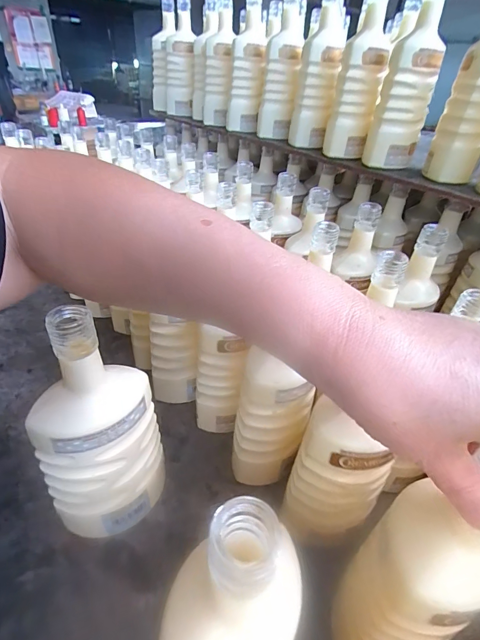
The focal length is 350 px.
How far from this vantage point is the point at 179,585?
201 mm

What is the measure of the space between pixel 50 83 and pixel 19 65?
0.559 feet

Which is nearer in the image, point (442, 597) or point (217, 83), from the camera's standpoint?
point (442, 597)

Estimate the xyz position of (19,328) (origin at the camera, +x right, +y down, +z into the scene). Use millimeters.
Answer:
(-389, 14, 628)

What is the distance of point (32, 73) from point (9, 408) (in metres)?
2.35

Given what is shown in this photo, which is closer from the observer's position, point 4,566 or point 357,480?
point 357,480

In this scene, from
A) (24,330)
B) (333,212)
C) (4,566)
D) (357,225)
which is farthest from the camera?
(333,212)

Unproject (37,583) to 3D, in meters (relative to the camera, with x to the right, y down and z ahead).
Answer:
(-0.191, 0.248, 0.343)

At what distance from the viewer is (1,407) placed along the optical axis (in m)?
0.49

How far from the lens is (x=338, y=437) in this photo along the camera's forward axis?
0.29 m

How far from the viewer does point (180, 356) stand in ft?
1.52

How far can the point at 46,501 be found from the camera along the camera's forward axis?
1.327 ft

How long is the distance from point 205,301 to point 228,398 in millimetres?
273

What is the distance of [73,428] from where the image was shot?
28.0cm

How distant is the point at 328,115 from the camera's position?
0.65 m

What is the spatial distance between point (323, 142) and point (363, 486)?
59.2cm

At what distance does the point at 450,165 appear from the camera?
20.44 inches

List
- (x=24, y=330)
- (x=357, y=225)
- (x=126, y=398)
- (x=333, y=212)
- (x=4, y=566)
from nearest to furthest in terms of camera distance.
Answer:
(x=126, y=398)
(x=4, y=566)
(x=357, y=225)
(x=24, y=330)
(x=333, y=212)

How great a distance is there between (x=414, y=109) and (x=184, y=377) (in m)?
0.53

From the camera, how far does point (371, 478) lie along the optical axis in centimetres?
31.0

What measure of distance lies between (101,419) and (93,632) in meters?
0.19

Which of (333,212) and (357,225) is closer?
(357,225)

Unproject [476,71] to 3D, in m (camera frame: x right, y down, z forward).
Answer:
(0.311, -0.327, 0.456)
